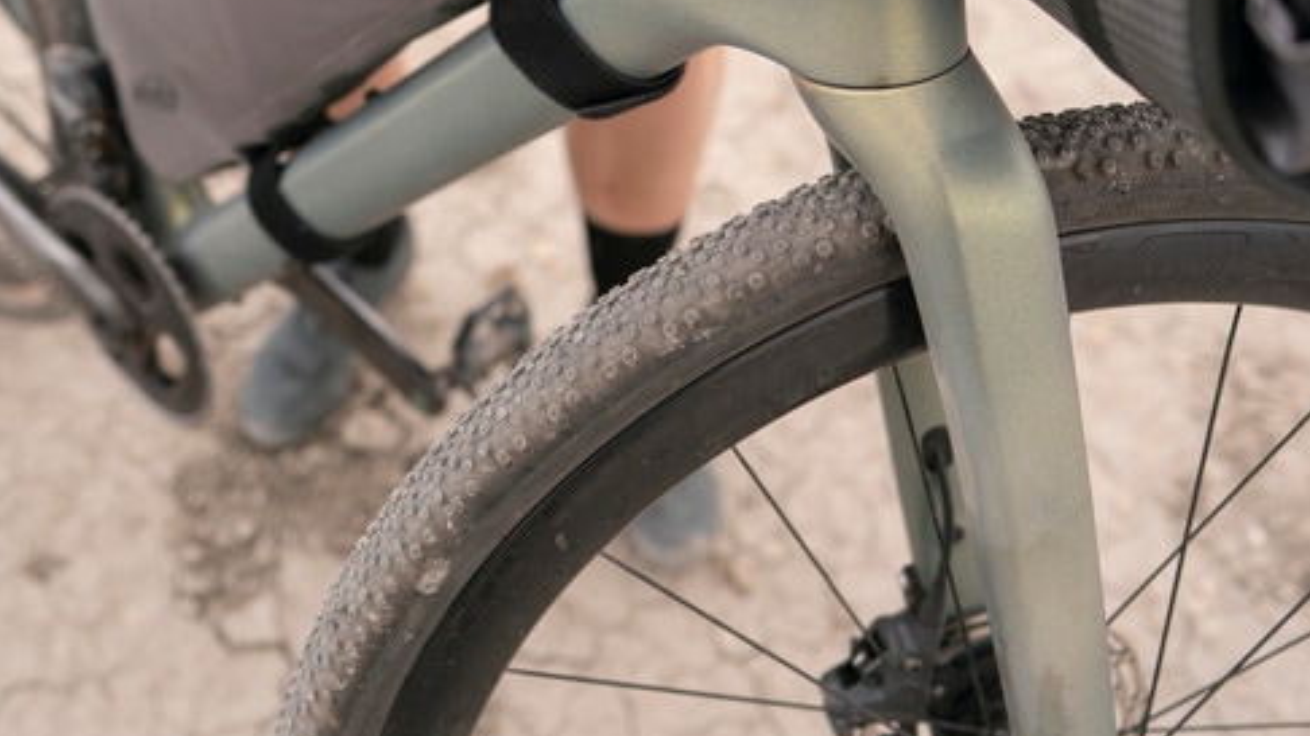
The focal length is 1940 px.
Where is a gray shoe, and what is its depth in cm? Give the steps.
Pixel: (314, 354)
Opposite edges: (252, 443), (408, 222)
Apparent size = √((408 − 252)² + (443 − 222)²) = 271 px
Real size ≈ 20.6 cm
Distance from the camera = focal length × real size / apparent size = 1940 × 20.6 / 271 = 147.5 cm
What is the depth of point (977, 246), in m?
0.765
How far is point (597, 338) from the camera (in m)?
0.829
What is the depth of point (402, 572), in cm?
86.4
